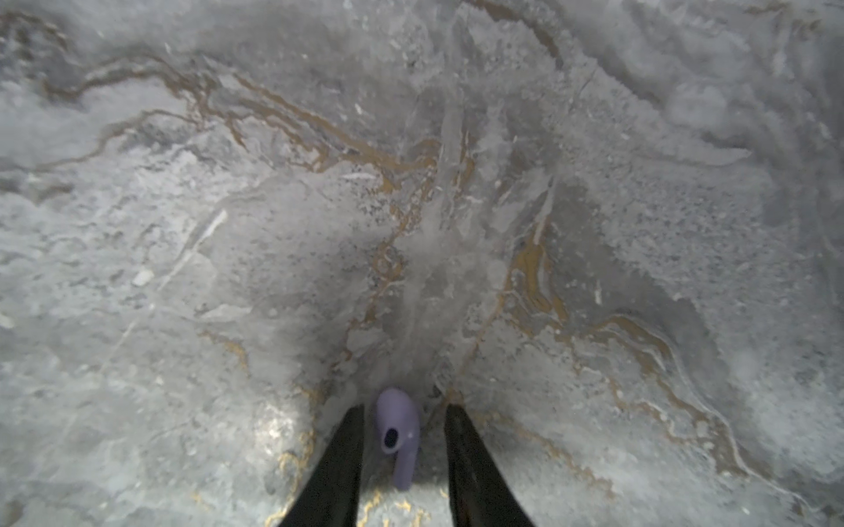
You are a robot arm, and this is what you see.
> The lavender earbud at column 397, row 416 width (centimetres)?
1.3 centimetres
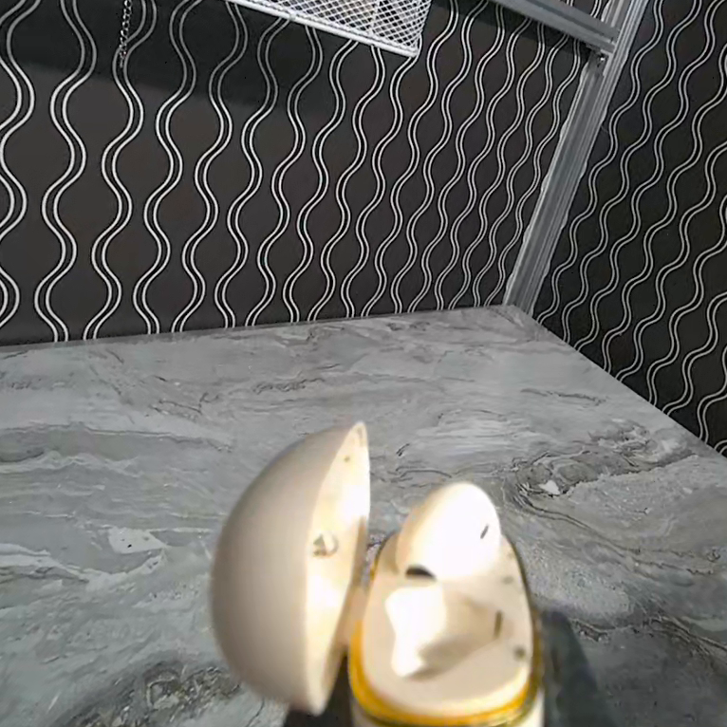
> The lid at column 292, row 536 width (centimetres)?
1.7 centimetres
